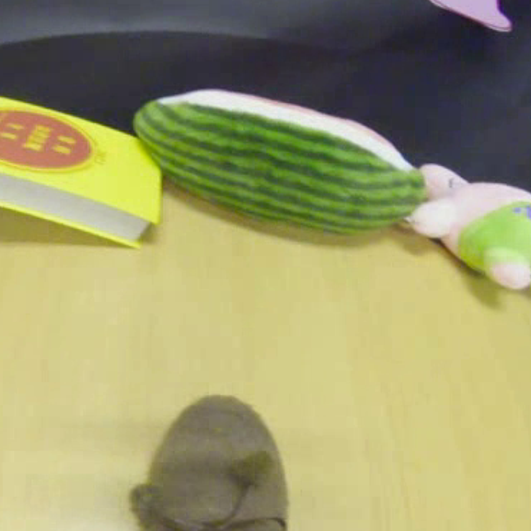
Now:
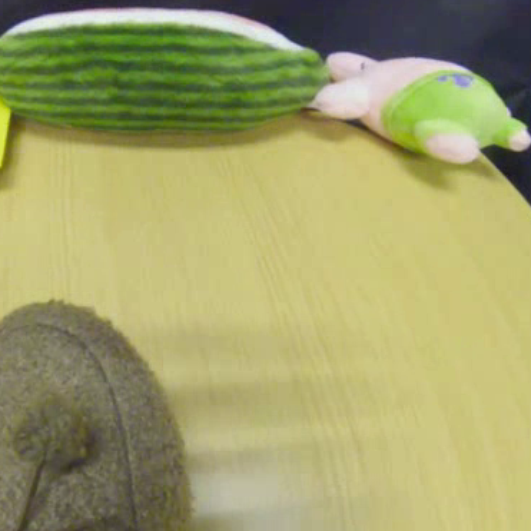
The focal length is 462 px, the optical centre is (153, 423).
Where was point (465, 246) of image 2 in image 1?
[504, 361]
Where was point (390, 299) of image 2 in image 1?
[440, 399]
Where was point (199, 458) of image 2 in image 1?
[293, 501]
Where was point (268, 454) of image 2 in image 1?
[339, 503]
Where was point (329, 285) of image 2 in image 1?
[398, 381]
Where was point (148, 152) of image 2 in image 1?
[269, 239]
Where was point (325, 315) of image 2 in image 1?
[392, 404]
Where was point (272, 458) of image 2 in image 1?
[341, 506]
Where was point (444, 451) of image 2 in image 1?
[462, 520]
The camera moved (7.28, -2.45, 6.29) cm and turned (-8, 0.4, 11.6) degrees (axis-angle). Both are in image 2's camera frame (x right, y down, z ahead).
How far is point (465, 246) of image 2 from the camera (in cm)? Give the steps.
In image 1: (504, 361)
Lens distortion: too large to triangulate
Depth by eye ~ 31.5 cm
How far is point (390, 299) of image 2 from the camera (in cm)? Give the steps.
In image 1: (440, 399)
Lens distortion: too large to triangulate
Depth by eye ~ 28.8 cm
